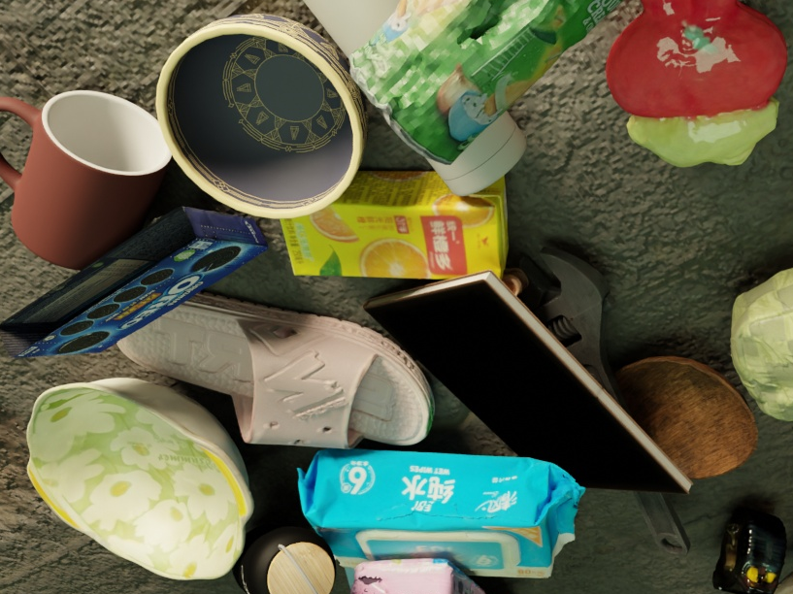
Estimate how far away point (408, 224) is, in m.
0.528
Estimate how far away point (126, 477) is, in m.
0.655
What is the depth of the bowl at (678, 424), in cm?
60.7
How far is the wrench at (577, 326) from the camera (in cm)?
61.0
